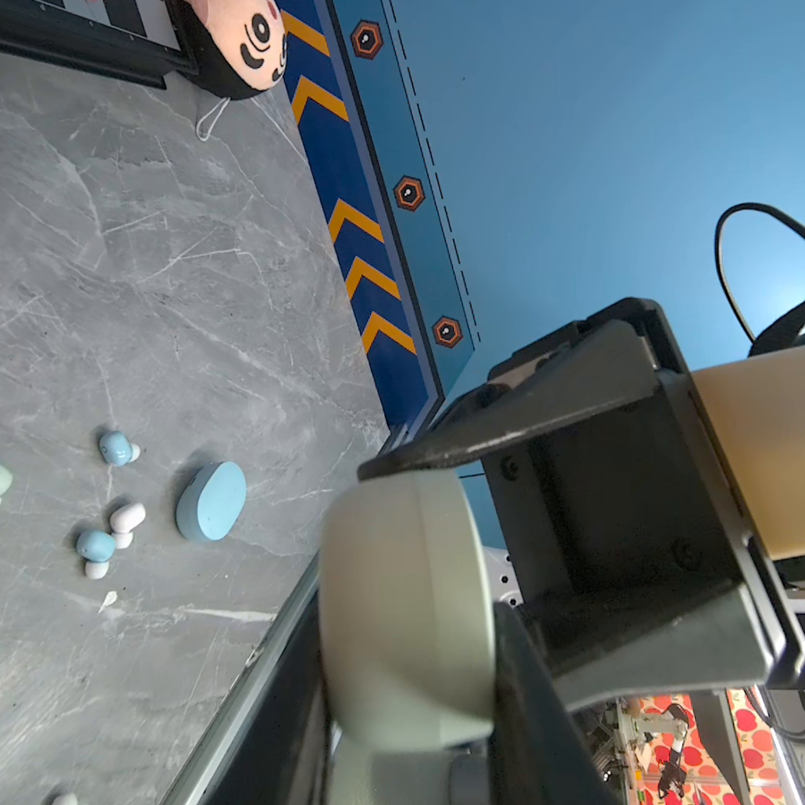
the mint case grip opening	0.024 m.
lens-to-mint case distance	0.074 m.
